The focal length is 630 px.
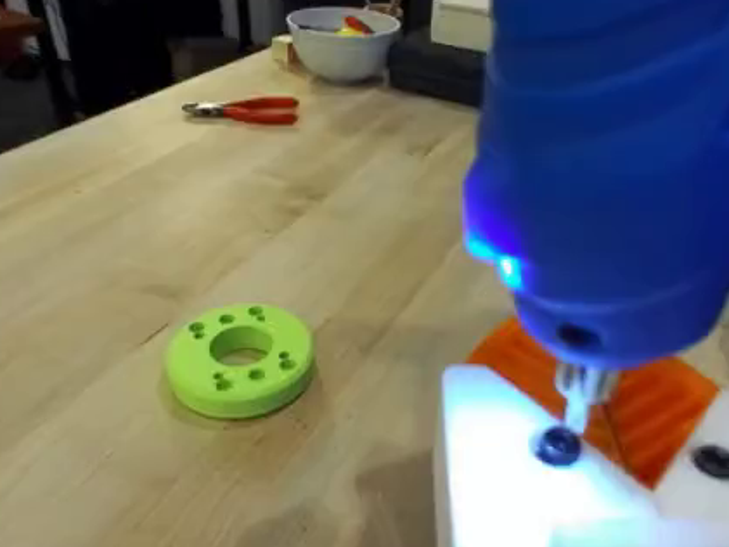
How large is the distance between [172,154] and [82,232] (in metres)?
0.160

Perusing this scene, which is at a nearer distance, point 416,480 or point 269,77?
point 416,480

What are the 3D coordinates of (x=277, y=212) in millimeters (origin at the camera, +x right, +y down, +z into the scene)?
(-77, -55, 576)

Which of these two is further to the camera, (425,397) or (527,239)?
(425,397)

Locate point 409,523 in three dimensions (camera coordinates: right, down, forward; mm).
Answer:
(23, 127, 314)

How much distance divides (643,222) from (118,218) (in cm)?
52.3

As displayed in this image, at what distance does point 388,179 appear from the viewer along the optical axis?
2.091 ft

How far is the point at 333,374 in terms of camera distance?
403mm

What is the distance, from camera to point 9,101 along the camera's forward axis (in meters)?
3.130

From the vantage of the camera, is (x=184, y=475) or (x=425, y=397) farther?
(x=425, y=397)

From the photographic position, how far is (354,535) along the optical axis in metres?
0.309

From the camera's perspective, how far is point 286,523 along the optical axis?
1.030 ft

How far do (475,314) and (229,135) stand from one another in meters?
0.388

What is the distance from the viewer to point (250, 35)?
2.512 meters

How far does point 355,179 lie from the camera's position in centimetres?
63.5

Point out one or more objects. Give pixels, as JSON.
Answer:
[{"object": "white holder", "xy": [513, 494]}, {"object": "lime-green ring", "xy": [239, 357]}, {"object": "small dark screw", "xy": [560, 444]}]

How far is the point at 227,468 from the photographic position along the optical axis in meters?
0.342

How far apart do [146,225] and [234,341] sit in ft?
0.624
